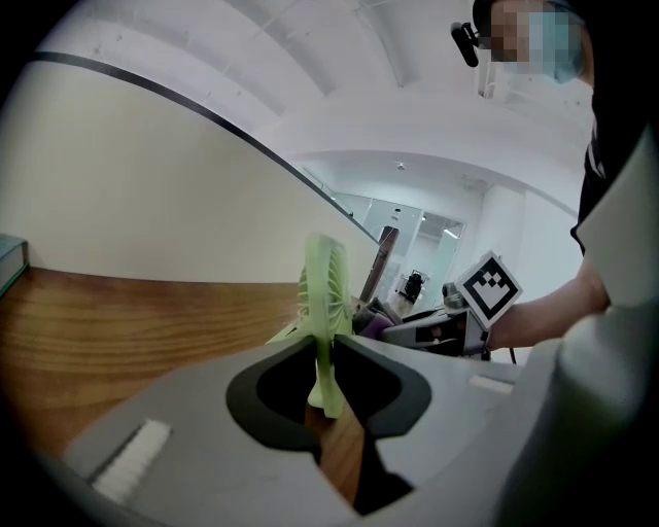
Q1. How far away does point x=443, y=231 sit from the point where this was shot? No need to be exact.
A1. 319 centimeters.

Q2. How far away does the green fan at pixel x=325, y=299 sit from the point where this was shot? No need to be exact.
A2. 10 centimeters.

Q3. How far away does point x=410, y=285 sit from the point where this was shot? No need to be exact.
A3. 380 centimeters.

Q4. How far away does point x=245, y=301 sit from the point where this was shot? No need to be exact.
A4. 24 centimeters.

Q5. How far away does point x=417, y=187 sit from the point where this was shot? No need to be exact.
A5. 301 centimeters.

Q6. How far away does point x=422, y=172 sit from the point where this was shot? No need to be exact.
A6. 266 centimeters.

